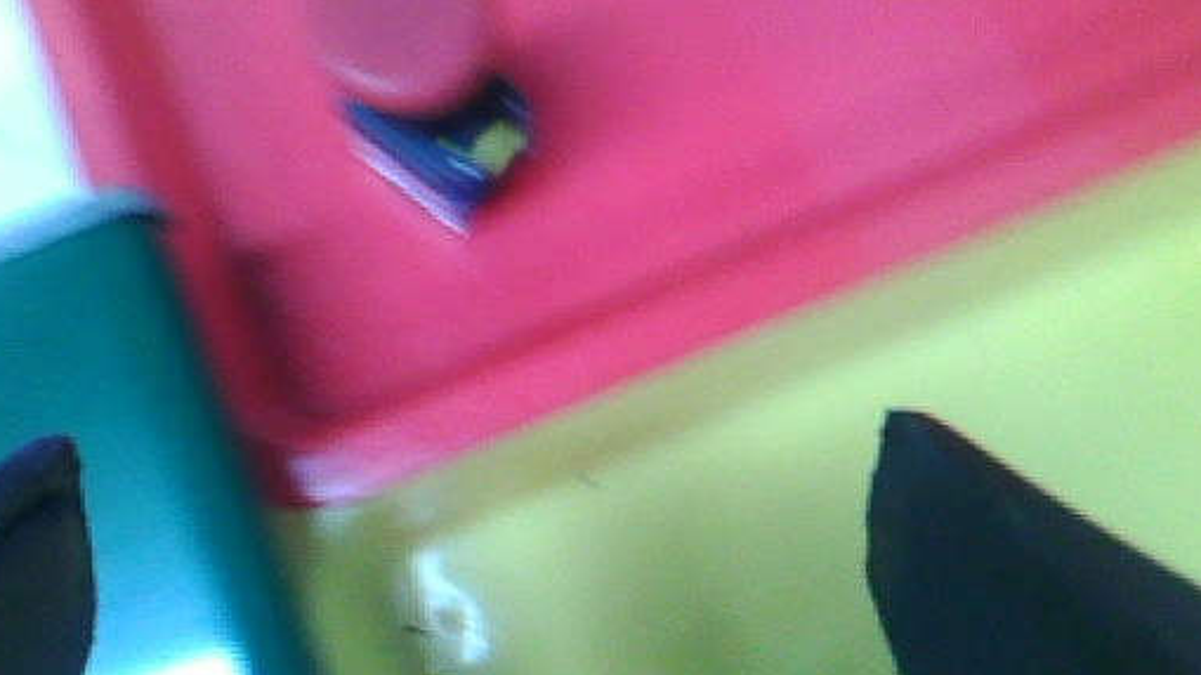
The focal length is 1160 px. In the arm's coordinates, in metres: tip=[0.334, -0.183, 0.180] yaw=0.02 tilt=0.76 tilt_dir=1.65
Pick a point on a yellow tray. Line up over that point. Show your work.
Yellow tray: at (647, 555)
Spot straight below the gripper: (539, 614)
Offset right in the image ≈ 0.025 m
Offset up in the image ≈ 0.012 m
Image right, in the arm's axes = (cos(yaw), sin(yaw)) = (cos(0.02), sin(0.02)) = (1.000, 0.020)
Image up, in the arm's axes = (-sin(yaw), cos(yaw)) = (-0.020, 1.000)
Move = offset right · image right + offset up · image up = 0.025 · (1.000, 0.020) + 0.012 · (-0.020, 1.000) = (0.025, 0.013) m
Target = tip + move = (0.334, -0.183) + (0.025, 0.013) = (0.359, -0.170) m
Distance to move = √(0.025² + 0.013²) = 0.028 m
Already lined up (within 0.02 m)? 0.028 ≥ 0.02, so no
